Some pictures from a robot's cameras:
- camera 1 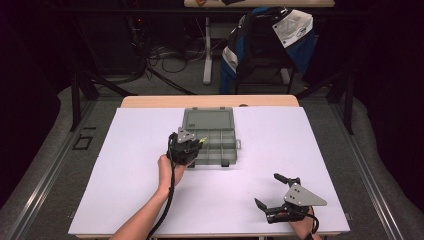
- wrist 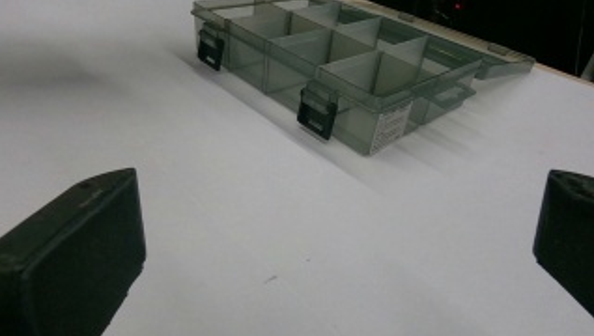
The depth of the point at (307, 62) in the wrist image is 25 centimetres.
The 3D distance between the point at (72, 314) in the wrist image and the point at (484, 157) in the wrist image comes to 25 centimetres.
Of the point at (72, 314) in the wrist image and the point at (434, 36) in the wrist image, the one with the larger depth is the point at (434, 36) in the wrist image.
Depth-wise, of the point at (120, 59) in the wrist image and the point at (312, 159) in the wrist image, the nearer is the point at (312, 159) in the wrist image.
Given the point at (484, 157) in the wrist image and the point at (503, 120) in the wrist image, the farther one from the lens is the point at (503, 120) in the wrist image.
